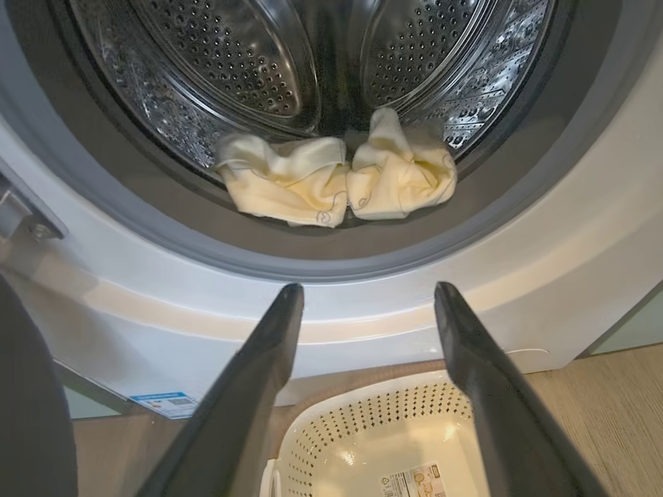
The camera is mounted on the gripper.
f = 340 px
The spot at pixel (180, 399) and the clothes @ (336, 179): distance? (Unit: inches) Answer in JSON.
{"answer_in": 14.1}

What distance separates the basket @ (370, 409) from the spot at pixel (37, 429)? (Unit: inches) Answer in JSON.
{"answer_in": 13.6}

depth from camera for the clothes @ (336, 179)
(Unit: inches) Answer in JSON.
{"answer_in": 12.4}

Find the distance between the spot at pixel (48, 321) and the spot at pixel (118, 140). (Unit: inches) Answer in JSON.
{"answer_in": 6.9}

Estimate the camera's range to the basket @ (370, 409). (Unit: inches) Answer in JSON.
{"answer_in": 17.7}

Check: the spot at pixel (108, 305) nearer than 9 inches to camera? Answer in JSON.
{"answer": false}

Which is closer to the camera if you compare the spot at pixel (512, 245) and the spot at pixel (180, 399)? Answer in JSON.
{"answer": "spot at pixel (512, 245)"}

